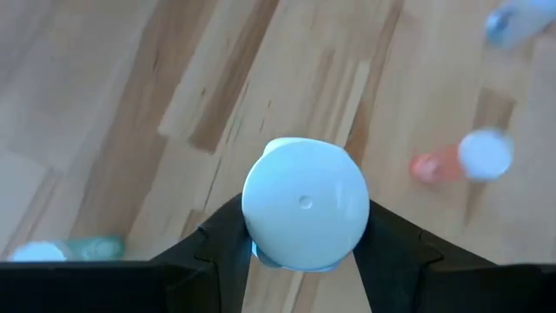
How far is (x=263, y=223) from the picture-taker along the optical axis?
0.271ft

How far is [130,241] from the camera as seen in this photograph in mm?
187

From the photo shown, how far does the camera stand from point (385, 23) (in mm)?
233

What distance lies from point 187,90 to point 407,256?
18.7cm

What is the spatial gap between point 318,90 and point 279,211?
0.504 ft

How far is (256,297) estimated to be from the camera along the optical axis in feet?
0.617

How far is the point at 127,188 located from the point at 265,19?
0.164 meters

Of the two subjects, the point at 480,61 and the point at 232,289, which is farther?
the point at 480,61

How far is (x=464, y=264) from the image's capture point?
0.191 ft

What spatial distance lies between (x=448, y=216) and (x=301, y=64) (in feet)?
0.527

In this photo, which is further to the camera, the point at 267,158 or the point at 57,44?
the point at 57,44

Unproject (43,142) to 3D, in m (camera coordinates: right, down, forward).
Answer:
(-0.163, -0.012, 0.192)

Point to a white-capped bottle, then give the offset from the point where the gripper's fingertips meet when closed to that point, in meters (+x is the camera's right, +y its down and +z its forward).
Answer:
(304, 204), offset (-0.003, -0.006, -0.027)

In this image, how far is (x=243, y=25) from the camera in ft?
0.725

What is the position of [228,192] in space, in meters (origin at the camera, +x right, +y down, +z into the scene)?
(-0.036, 0.024, 0.198)

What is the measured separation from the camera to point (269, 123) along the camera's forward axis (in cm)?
20.9

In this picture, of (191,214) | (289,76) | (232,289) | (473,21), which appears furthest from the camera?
(473,21)

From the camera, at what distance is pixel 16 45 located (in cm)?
20.1
